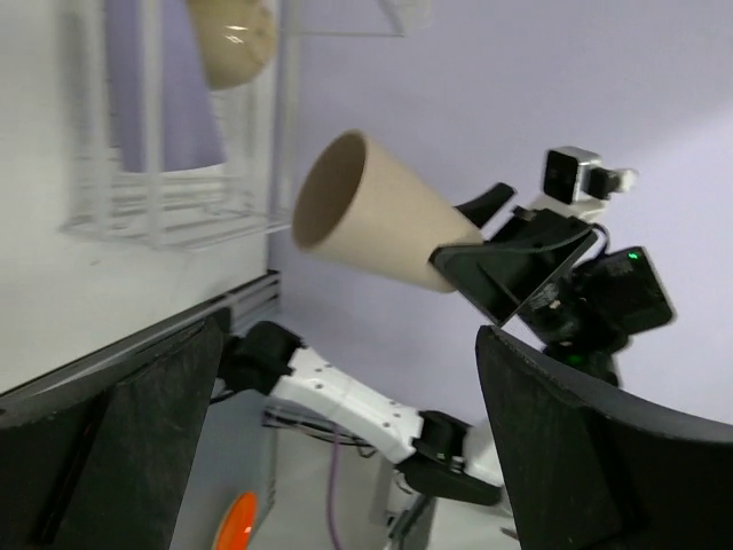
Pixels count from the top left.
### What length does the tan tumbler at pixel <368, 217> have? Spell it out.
ten centimetres

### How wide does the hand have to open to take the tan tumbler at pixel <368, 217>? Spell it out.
seven centimetres

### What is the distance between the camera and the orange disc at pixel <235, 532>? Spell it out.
eighty-two centimetres

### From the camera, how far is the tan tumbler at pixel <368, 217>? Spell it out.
twenty-six centimetres

